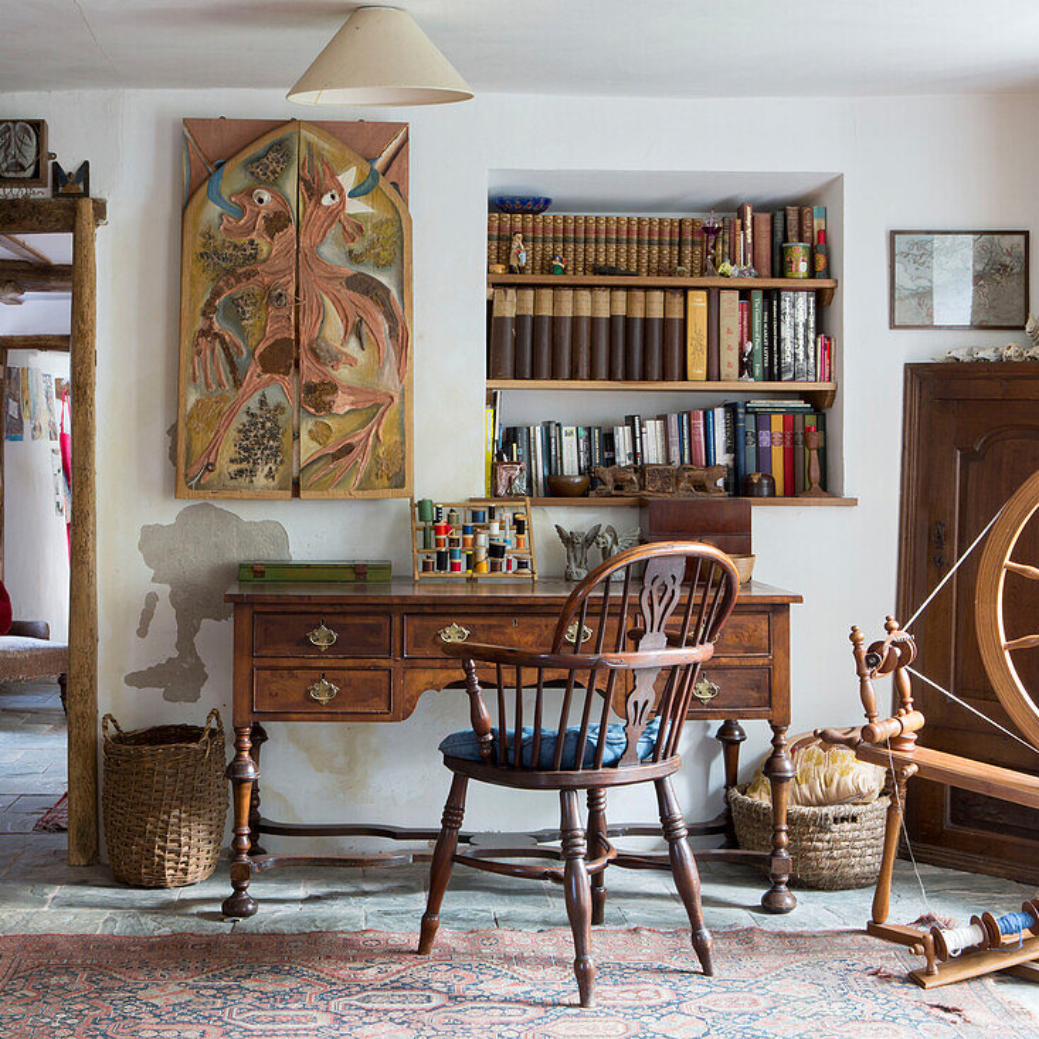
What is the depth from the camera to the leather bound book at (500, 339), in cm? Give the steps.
Opposite edges: (503, 287), (499, 379)
True size across the line of sight ≈ 31.1 cm
Size in the image = √((503 - 499)² + (379 - 287)²) = 92 px
Focal length ≈ 1250 px
Distance = focal length × true size / size in the image = 1250 × 31.1 / 92 = 422.6 cm
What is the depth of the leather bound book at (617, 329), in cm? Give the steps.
Opposite edges: (618, 289), (616, 380)
True size across the line of sight ≈ 31.2 cm
Size in the image = √((618 - 616)² + (380 - 289)²) = 91 px
Distance = focal length × true size / size in the image = 1250 × 31.2 / 91 = 428.6 cm
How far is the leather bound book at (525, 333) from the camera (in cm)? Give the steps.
Opposite edges: (525, 287), (522, 379)
True size across the line of sight ≈ 31.1 cm
Size in the image = √((525 - 522)² + (379 - 287)²) = 92 px
Distance = focal length × true size / size in the image = 1250 × 31.1 / 92 = 422.6 cm
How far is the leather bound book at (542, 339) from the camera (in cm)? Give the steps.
Opposite edges: (543, 288), (541, 380)
True size across the line of sight ≈ 31.1 cm
Size in the image = √((543 - 541)² + (380 - 288)²) = 92 px
Distance = focal length × true size / size in the image = 1250 × 31.1 / 92 = 422.6 cm
